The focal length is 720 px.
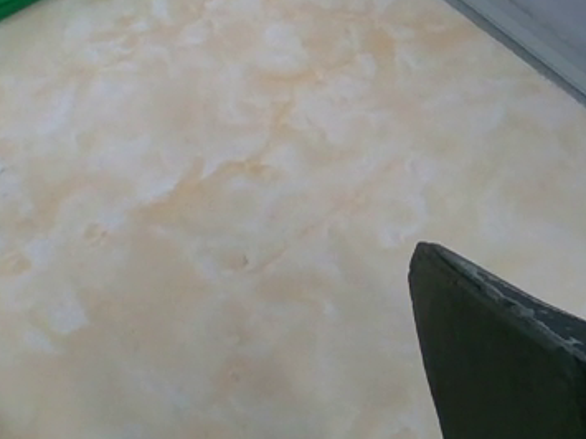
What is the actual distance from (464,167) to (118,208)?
130 millimetres

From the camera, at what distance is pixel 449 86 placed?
293 millimetres

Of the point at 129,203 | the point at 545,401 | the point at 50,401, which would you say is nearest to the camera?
the point at 545,401

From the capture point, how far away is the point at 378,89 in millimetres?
289

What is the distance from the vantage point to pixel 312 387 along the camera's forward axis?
0.757 feet

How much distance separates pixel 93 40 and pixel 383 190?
13.5 cm

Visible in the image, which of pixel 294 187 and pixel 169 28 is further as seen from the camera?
pixel 169 28

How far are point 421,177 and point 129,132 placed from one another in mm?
112

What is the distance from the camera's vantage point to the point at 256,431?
0.22m

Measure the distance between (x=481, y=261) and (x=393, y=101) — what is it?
0.07 m

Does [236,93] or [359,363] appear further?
[236,93]

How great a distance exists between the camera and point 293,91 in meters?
0.28

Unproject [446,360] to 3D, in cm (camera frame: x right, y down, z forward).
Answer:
(2.7, 2.5, 13.3)

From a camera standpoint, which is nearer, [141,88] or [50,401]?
[50,401]

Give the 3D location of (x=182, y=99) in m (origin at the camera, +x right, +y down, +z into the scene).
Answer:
(-0.044, -0.048, 0.279)

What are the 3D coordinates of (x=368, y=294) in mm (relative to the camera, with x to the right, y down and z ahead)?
(25, 25, 247)

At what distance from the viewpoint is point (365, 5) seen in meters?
0.31

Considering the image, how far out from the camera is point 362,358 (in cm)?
23.7

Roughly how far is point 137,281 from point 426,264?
4.94 inches

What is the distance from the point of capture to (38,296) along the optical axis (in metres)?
0.24

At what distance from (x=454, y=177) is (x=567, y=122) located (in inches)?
2.14

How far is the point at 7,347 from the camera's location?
227mm

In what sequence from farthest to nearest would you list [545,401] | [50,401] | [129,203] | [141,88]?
[141,88], [129,203], [50,401], [545,401]
